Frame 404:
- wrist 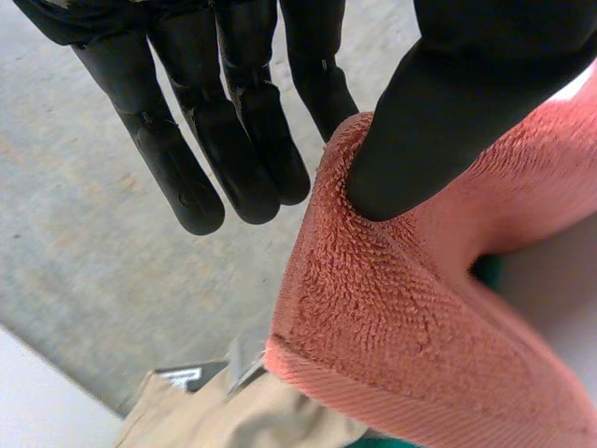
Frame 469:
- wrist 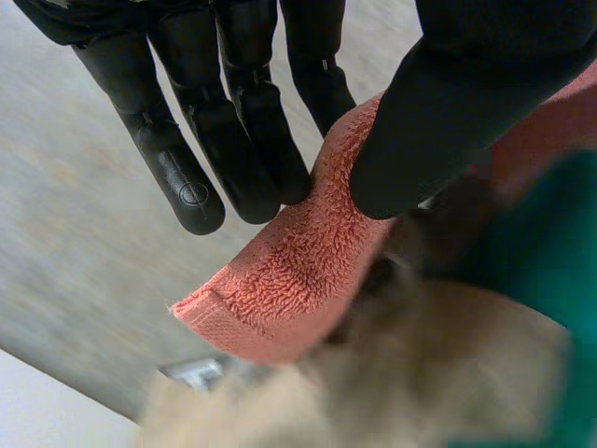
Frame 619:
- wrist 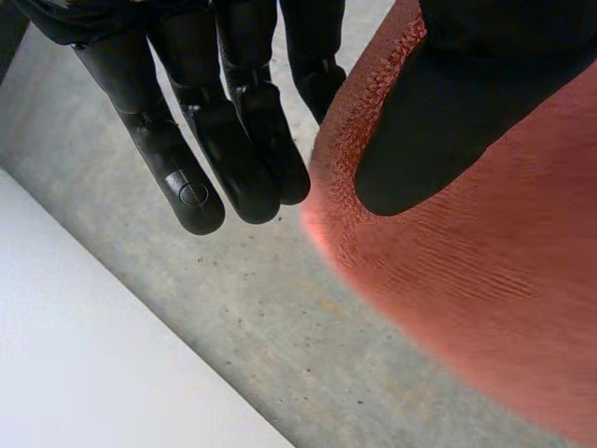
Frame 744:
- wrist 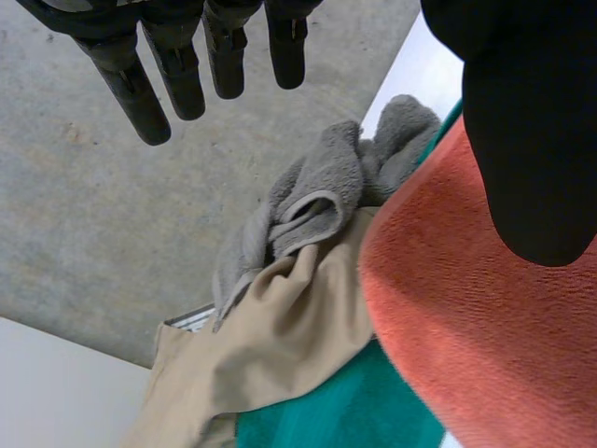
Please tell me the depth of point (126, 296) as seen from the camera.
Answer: 630 mm
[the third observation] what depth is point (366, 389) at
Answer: 553 mm
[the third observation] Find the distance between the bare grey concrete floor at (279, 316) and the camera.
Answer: 622 mm
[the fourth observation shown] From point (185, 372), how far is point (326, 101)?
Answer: 491 mm
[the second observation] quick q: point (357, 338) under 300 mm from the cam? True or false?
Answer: true
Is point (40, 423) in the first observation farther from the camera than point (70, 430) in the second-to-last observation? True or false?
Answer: true
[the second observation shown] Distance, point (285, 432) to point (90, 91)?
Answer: 560 mm
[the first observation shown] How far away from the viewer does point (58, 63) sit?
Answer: 622 mm
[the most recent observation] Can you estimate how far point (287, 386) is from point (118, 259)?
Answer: 478 mm
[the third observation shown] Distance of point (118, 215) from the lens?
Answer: 789 mm
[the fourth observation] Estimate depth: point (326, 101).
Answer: 637 mm
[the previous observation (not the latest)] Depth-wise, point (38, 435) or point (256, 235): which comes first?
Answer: point (38, 435)
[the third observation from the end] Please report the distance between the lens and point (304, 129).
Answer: 610 mm
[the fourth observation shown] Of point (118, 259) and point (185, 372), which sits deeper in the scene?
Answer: point (118, 259)
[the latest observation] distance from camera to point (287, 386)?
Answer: 247 mm
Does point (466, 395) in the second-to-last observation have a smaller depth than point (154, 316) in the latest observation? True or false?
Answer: true
